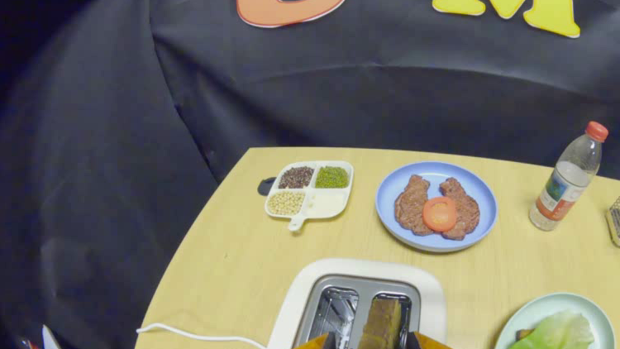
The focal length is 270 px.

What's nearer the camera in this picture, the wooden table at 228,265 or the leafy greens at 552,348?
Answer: the leafy greens
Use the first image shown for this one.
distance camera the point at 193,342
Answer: 30.2 cm
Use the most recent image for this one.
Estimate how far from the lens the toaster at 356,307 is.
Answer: 16.1 cm
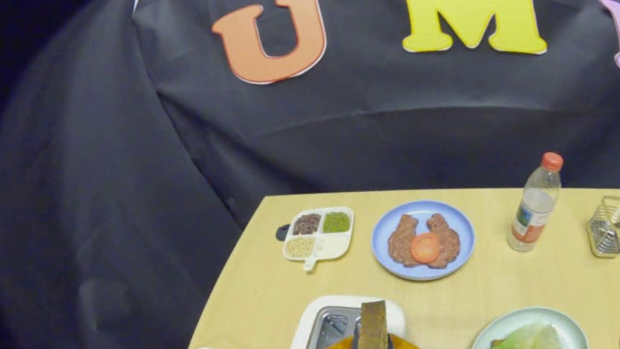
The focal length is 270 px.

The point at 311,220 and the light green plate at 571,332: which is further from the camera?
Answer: the point at 311,220
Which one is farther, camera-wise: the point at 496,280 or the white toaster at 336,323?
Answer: the point at 496,280
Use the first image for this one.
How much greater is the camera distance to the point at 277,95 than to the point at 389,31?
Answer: 17.2 cm
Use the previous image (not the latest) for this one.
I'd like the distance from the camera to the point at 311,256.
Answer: 39.3 cm
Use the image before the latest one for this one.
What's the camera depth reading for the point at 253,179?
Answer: 58.5 cm
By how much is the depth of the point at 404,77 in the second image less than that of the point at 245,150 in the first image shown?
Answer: 20.1 cm
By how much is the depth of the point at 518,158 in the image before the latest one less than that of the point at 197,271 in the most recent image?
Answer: 22.0 cm
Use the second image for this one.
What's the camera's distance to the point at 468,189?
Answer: 57.2 cm
